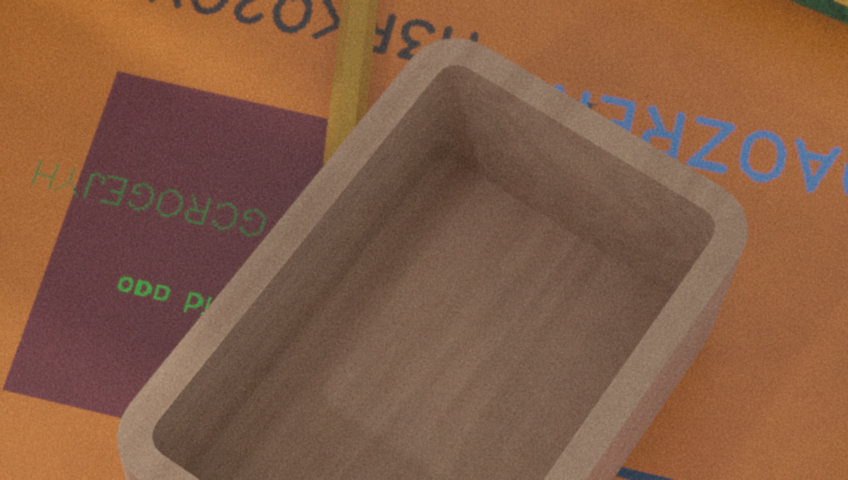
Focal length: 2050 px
[request] Compute the depth of the point at (150, 308) in camera coordinates.
[reply] 46.0 centimetres
[request] the depth at the point at (421, 260)?
[reply] 46.5 centimetres
[request] Please report the distance between the lens and the point at (427, 467).
[reply] 44.2 centimetres
[request] Can you tell how far the point at (585, 375) is from the camera?
[reply] 45.3 centimetres
[request] Give the 3D distance separating the point at (421, 260) and the point at (706, 129).
[reply] 7.7 centimetres
[request] Range to the point at (170, 410)?
[reply] 40.3 centimetres
[request] From this vantage point, how far off is the point at (706, 129)?
[reply] 48.6 centimetres
[request] what is distance between the point at (830, 385) and the point at (150, 308)
[reply] 15.3 centimetres
